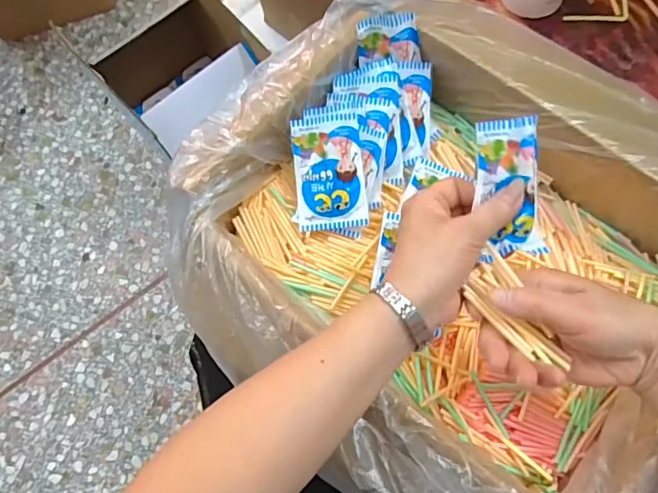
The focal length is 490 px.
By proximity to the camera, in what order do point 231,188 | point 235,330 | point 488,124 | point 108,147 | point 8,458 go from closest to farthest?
point 488,124 → point 235,330 → point 231,188 → point 8,458 → point 108,147

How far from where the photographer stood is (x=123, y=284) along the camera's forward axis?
115.3cm

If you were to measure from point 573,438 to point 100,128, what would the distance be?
1307mm

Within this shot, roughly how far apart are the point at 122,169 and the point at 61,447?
672mm

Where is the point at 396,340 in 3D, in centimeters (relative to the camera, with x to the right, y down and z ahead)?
(4.5, 6.2, 32.2)

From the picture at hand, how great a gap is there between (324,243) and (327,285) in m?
0.042

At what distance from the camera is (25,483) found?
104.1 centimetres

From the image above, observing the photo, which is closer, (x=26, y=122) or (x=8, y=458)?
(x=8, y=458)

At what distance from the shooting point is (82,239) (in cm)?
121.5

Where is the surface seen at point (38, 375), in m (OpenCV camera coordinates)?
(-0.656, 0.293, 1.116)

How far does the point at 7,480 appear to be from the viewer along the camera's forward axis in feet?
3.434

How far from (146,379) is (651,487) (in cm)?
100.1

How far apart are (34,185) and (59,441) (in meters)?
0.642

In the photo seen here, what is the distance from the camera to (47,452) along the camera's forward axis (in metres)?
1.058

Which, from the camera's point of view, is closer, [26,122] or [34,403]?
[34,403]

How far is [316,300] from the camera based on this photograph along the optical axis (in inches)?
18.36

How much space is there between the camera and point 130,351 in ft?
3.667

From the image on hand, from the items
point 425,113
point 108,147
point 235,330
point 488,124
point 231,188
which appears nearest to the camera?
point 488,124

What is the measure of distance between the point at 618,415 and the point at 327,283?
26.1cm

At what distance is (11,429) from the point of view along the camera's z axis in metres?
1.082

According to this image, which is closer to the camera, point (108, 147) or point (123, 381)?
point (123, 381)

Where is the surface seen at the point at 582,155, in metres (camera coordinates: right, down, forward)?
(0.223, -0.080, 0.431)

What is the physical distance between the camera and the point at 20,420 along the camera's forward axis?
3.567ft
